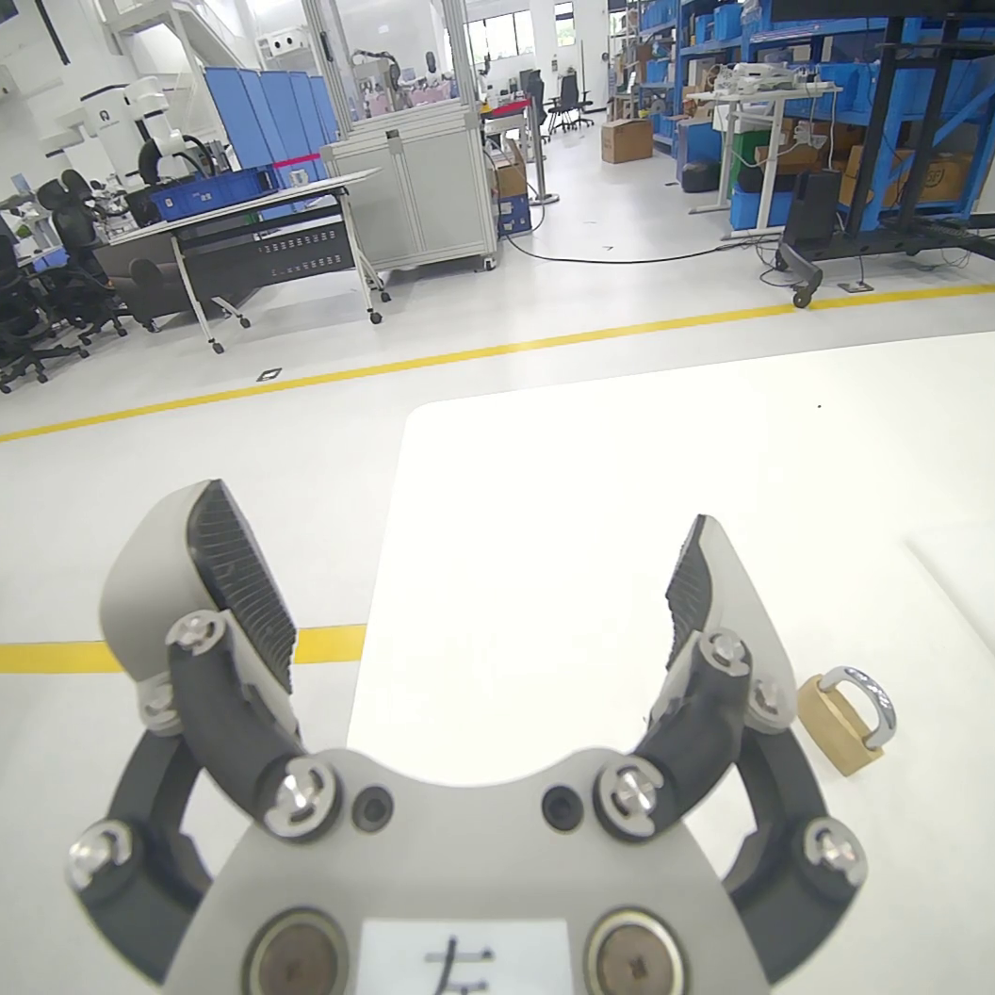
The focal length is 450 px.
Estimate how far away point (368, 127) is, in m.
2.562
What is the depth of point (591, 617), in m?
0.309
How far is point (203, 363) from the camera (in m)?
2.646
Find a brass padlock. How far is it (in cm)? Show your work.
Location: (833, 724)
Edges: (822, 675), (877, 758)
Size in pixels = sqrt((877 - 822)^2 + (758 - 675)^2) = 100 px
True size ≈ 4.5 cm
Distance = focal length * true size / size in pixels = 450 * 4.5 / 100 = 20.2 cm
